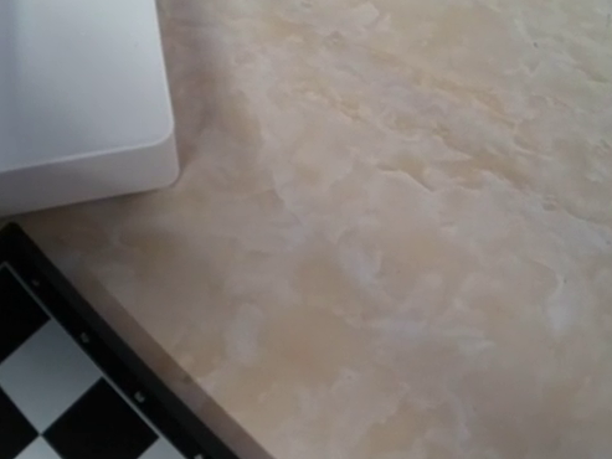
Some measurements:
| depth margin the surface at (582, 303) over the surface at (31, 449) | 5.6 cm |
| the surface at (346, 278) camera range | 26.7 cm |
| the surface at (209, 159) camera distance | 28.8 cm |
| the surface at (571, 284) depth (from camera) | 27.2 cm |
